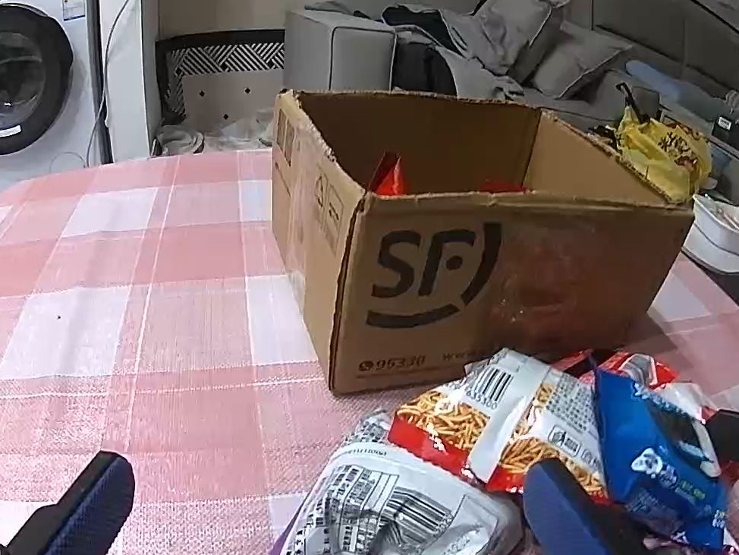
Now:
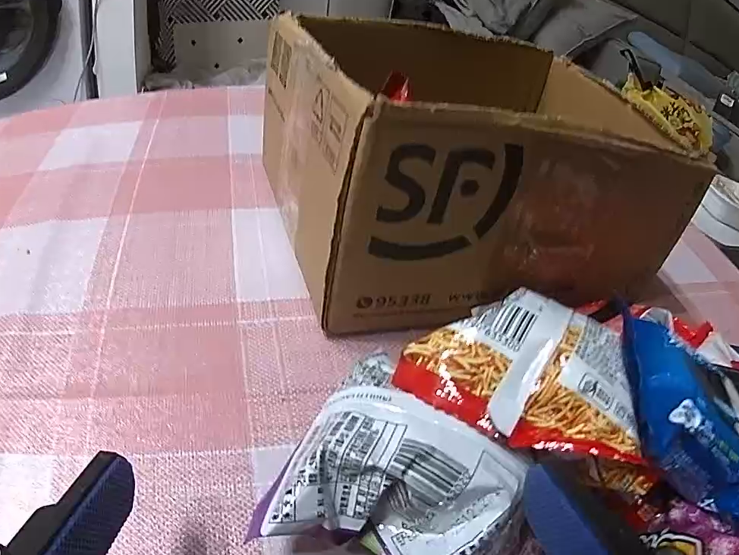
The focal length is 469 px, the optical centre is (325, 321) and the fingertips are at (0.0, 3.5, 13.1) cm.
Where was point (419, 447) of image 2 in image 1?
[408, 494]
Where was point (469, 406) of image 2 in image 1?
[452, 457]
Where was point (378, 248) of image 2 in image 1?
[375, 320]
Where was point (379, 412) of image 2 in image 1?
[376, 465]
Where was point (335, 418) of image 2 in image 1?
[338, 471]
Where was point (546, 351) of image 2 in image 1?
[520, 407]
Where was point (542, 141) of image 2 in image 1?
[519, 216]
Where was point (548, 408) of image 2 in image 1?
[521, 457]
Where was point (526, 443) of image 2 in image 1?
[502, 487]
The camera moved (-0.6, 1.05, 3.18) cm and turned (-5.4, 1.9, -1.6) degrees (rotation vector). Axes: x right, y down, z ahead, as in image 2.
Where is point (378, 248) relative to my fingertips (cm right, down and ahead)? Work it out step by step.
Match in image 1: (375, 320)
Lens distortion: small
Corrected for the turn = (375, 320) rotated by (5.4, -1.9, 1.6) degrees = (360, 277)
Shift in y = 277 - 248 = 29 px
Pixels from centre = 277 - 321 = -44 px
Depth = (focal length * move down - pixels from centre * move ahead) / shift = (469 * 1.05 - (-44) * 3.18) / 29 = (492.45 - (-139.92)) / 29 = 632.37 / 29 = 21.8 cm
Right of the camera = (x - centre x) * depth / focal length = (378 - 325) * 21.8 / 469 = 2.5 cm
Down from the camera = (y - centre y) * depth / focal length = (248 - 321) * 21.8 / 469 = -3.4 cm
From the fingertips = (right, down, depth) - fingertips = (2.5, -3.4, 21.8) - (0.0, 3.5, 13.1) = (2.5, -6.9, 8.7) cm
If I closed now, would that point be between the fingertips? no
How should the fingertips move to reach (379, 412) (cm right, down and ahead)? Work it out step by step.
Match in image 1: (376, 465)
Lens distortion: small
Corrected for the turn = (376, 465) rotated by (5.4, -1.9, 1.6) degrees = (356, 419)
Shift in x = 356 - 379 = -23 px
Pixels from centre = 356 - 325 = 31 px
Depth = (focal length * move right - pixels from centre * move ahead) / shift = (469 * (-0.6) - 31 * 3.18) / (-23) = (-281.4 - 98.58) / (-23) = -379.98 / (-23) = 16.5 cm
Right of the camera = (x - centre x) * depth / focal length = (379 - 325) * 16.5 / 469 = 1.9 cm
Down from the camera = (y - centre y) * depth / focal length = (412 - 321) * 16.5 / 469 = 3.2 cm
From the fingertips = (right, down, depth) - fingertips = (1.9, 3.2, 16.5) - (0.0, 3.5, 13.1) = (1.9, -0.3, 3.4) cm
If I closed now, would that point be between the fingertips? no
